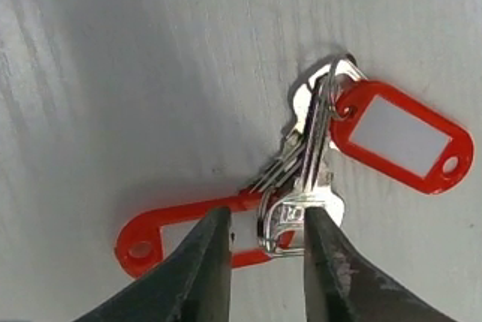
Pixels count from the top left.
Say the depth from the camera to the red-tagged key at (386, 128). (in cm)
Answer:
15.9 centimeters
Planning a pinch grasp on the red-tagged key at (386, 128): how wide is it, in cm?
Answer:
2.2 centimeters
